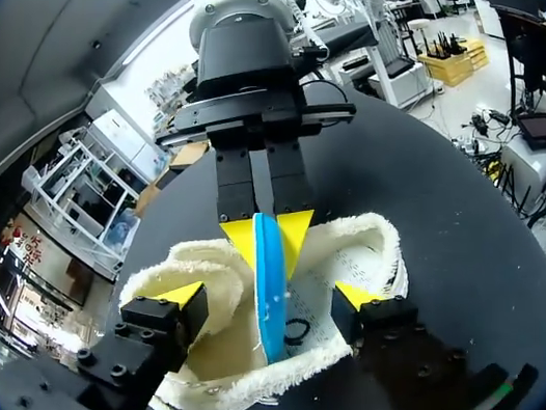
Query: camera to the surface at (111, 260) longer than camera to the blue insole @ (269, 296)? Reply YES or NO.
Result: YES.
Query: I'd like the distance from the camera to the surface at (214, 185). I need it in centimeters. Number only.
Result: 41.2
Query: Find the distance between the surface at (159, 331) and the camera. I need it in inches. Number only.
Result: 2.4
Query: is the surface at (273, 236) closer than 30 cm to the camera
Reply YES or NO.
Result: YES.
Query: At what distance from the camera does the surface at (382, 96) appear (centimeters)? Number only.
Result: 131.8
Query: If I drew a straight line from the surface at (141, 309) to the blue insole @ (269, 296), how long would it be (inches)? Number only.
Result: 2.2
